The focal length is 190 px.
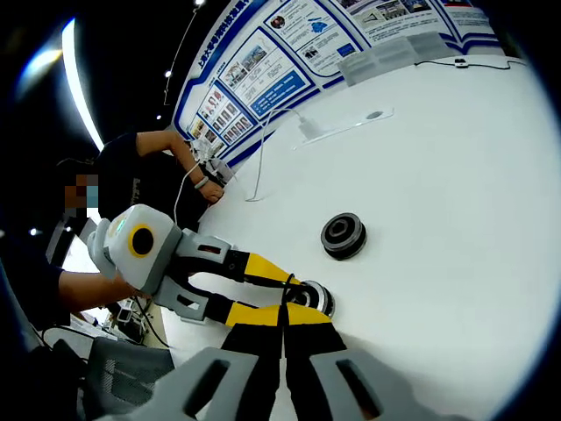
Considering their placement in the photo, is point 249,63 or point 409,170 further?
point 249,63

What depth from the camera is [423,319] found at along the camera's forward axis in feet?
0.264

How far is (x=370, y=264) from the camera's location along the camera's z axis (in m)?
0.140

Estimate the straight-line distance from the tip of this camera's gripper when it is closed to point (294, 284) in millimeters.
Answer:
20

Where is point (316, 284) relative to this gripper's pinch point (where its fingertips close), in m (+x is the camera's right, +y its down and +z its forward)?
(0.021, -0.008, 0.014)

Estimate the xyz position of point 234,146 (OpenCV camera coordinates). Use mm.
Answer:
(-956, -1356, 3306)

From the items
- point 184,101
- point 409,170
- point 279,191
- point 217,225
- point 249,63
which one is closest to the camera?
point 409,170

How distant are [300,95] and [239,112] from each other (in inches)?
43.63

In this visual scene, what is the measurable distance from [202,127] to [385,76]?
360.0 centimetres

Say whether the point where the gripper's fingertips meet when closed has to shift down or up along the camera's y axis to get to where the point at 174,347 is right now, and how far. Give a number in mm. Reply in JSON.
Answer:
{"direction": "down", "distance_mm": 169}

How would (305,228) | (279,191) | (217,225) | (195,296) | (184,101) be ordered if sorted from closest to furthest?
1. (195,296)
2. (305,228)
3. (279,191)
4. (217,225)
5. (184,101)

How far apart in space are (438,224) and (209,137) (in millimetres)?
3993

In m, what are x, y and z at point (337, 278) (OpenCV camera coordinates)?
(0.047, 0.054, 0.152)

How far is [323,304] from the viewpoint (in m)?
0.123

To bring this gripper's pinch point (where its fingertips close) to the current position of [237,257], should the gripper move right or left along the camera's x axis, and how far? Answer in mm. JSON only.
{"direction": "left", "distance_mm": 44}

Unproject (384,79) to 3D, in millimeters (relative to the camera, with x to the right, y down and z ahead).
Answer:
(397, -547, 502)

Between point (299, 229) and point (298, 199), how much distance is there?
0.070 m

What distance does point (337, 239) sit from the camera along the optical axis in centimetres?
15.8

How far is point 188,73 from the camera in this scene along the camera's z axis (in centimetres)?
210.9

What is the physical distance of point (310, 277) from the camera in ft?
0.566

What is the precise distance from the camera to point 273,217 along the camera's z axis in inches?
12.20

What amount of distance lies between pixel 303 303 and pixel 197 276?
306 mm

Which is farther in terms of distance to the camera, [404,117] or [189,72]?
[189,72]

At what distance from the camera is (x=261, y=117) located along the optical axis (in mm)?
2483

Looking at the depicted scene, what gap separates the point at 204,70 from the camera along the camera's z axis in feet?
6.589

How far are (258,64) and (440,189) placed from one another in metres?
2.522

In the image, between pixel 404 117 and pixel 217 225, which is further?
pixel 217 225
